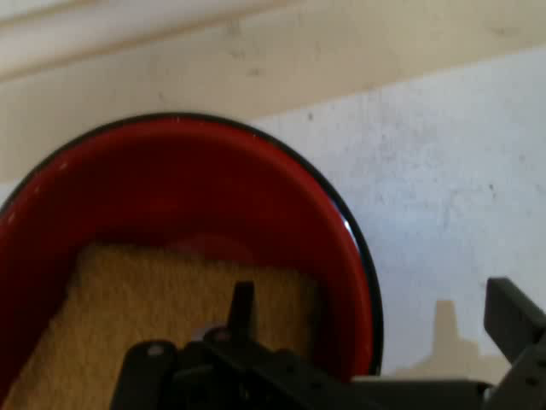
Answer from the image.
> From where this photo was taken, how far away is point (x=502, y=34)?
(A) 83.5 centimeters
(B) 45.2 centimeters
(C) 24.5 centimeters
(C)
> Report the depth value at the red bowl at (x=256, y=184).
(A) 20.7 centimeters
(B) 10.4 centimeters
(A)
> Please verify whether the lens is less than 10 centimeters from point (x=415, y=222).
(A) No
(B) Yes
(A)
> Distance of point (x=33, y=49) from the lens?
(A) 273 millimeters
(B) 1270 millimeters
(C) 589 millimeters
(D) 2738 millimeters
(A)
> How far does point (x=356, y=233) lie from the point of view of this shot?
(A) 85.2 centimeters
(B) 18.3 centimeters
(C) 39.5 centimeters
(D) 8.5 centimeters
(B)
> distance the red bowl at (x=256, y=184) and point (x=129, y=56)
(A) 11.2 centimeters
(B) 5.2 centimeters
(A)
